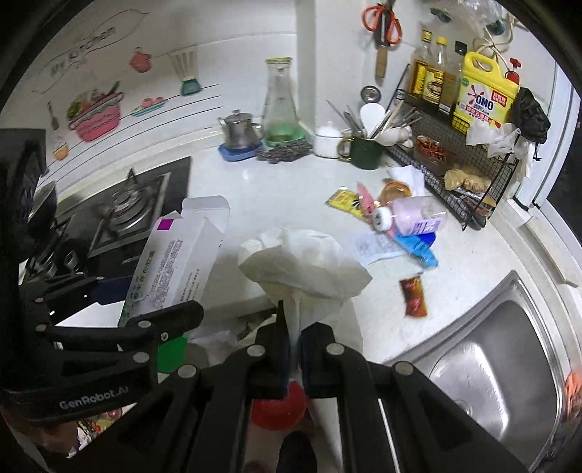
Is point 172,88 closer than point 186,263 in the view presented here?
No

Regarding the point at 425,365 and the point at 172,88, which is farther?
the point at 172,88

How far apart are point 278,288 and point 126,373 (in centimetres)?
8.1

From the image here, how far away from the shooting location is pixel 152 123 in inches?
19.19

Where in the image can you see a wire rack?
(455, 171)

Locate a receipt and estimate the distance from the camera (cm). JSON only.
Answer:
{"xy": [375, 247], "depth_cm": 35.0}

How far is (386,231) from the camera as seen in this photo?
0.369m

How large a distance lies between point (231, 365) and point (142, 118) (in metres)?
0.719

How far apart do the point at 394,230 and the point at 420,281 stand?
0.323ft

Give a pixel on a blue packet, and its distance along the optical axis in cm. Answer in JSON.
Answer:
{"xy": [418, 247], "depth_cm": 32.0}

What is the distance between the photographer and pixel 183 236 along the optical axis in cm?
14.2

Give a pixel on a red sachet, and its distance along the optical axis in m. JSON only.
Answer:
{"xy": [413, 297], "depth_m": 0.282}

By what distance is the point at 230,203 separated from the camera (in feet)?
1.414

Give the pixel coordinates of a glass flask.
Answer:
[280, 106]

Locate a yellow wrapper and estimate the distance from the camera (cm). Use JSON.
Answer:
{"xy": [344, 200], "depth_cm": 42.5}

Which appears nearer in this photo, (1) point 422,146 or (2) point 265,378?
(2) point 265,378

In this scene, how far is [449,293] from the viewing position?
0.289m

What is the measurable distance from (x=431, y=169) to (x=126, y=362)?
23.59 inches

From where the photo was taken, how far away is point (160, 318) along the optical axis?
101 millimetres

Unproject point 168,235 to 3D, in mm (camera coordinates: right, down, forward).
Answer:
(-91, -10, 144)

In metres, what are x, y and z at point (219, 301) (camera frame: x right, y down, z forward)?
(-0.106, 0.075, 0.299)

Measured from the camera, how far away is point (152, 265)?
13.5cm

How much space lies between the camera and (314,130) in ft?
1.812
